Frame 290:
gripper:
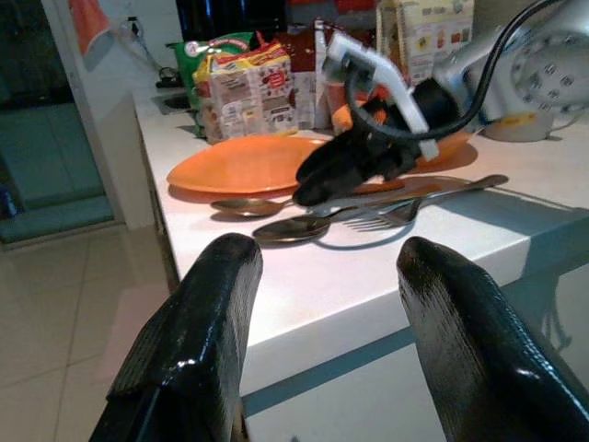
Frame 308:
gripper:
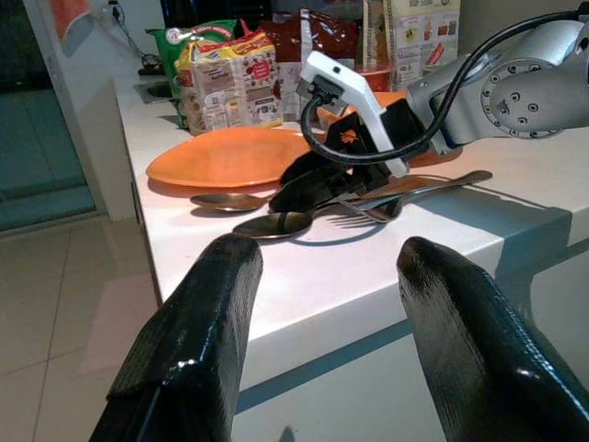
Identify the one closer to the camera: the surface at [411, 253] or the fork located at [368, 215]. surface at [411, 253]
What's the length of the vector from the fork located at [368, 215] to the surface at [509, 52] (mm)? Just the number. 151
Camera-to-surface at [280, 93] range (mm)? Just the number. 626
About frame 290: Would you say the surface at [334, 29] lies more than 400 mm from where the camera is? Yes.
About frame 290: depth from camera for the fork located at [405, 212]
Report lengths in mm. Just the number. 334
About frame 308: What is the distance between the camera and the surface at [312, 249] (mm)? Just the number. 287
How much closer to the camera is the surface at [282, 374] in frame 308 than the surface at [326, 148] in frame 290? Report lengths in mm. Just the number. 72
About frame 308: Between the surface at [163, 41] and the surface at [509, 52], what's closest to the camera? surface at [509, 52]
